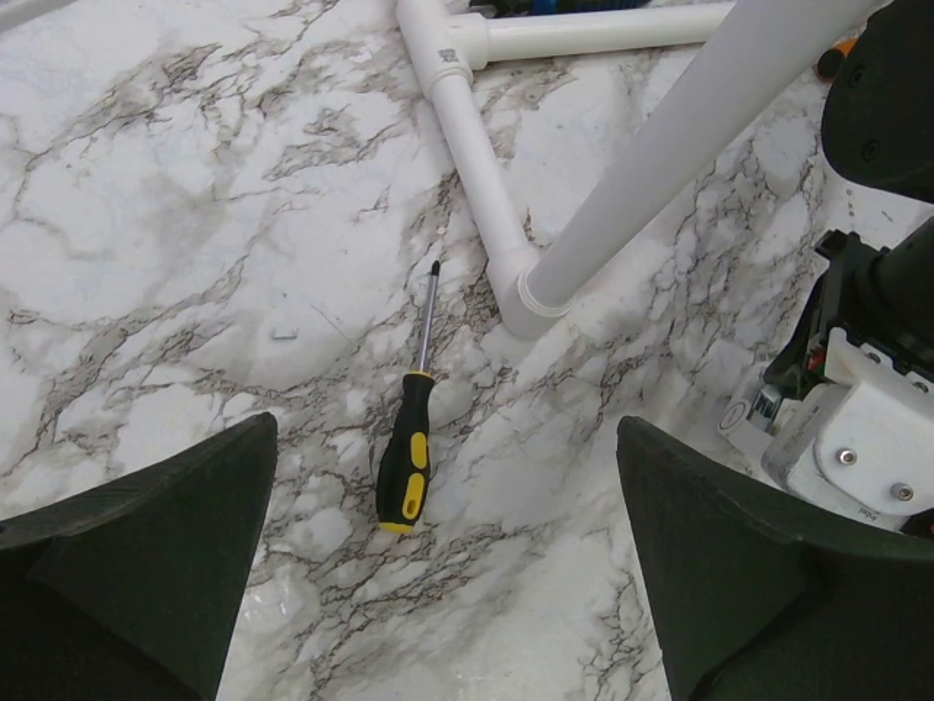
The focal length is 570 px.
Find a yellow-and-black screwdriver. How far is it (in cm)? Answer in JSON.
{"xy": [403, 468], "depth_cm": 28.9}
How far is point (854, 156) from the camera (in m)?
0.173
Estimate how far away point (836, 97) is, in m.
0.183
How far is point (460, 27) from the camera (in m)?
0.364
